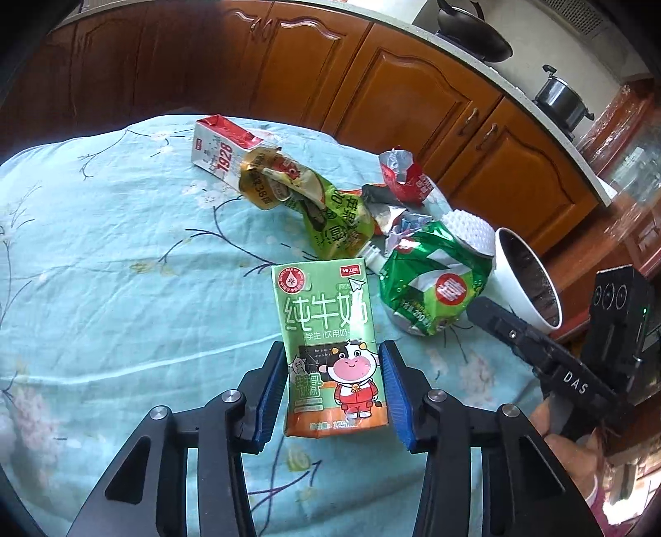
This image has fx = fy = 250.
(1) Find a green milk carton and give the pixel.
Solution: (326,339)
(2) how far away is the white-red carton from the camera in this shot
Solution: 202 mm
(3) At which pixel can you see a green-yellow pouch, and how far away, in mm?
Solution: (326,215), 205 mm
